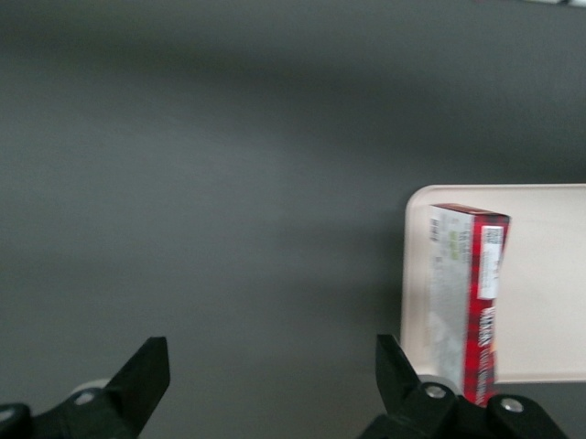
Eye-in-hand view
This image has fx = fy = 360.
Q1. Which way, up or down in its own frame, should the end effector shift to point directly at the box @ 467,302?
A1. down

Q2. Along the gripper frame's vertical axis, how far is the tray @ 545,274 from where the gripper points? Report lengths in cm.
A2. 6.2 centimeters down

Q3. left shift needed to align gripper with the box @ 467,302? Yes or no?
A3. no

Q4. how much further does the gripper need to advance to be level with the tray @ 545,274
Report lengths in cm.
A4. approximately 28.5 centimeters

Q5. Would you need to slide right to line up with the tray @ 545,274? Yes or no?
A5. yes

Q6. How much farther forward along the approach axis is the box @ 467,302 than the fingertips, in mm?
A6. approximately 194 millimeters

